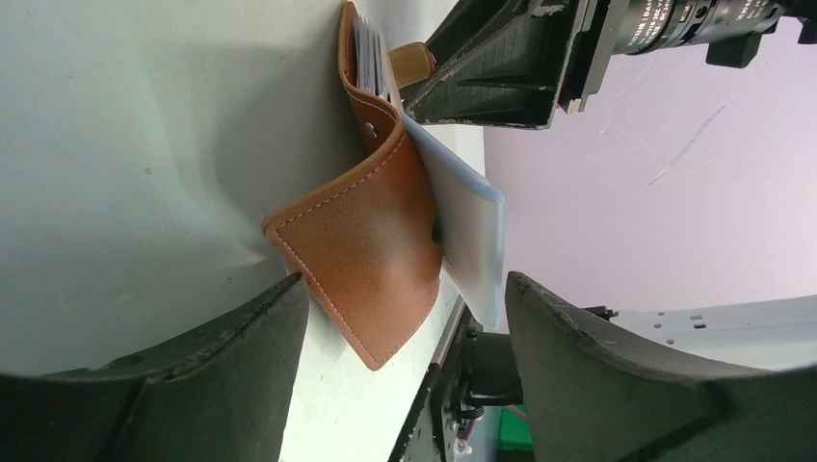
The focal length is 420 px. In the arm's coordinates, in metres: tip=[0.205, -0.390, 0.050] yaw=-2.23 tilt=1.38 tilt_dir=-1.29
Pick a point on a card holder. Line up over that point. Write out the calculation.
Card holder: pixel (353, 235)
Where the gripper would land: (365, 280)
Gap right in the picture ≈ -0.010 m
Gap up in the picture ≈ 0.016 m
Picture right, in the arm's axes = (cos(yaw), sin(yaw)) = (cos(-2.23), sin(-2.23)) = (-0.612, -0.790)
Picture up, in the arm's axes = (-sin(yaw), cos(yaw)) = (0.790, -0.612)
Move = gap right · picture right + gap up · picture up = -0.010 · (-0.612, -0.790) + 0.016 · (0.790, -0.612) = (0.019, -0.002) m
New position = tip + move = (0.205, -0.390) + (0.019, -0.002) = (0.224, -0.392) m
Length of the move = √(0.019² + (-0.002)²) = 0.019 m
Lined up to begin with (within 0.02 m)? 0.019 < 0.02, so yes
